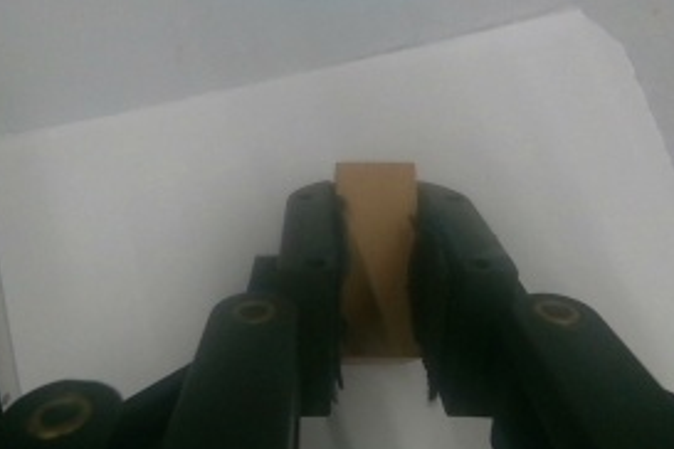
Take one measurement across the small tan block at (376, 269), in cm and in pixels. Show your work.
Real size ≈ 3.5 cm
Edge pixels: (376, 164), (376, 356)
Size in the image = 356 - 164 = 192 px
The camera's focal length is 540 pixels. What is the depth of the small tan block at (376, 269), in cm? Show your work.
Distance from the camera = focal length × real size / size in the image = 540 × 3.5 / 192 = 9.8 cm
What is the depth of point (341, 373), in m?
0.105
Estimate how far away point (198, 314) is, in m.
0.109
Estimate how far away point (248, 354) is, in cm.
6.5
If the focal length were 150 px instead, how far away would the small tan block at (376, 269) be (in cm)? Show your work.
Distance from the camera = focal length × real size / size in the image = 150 × 3.5 / 192 = 2.7 cm
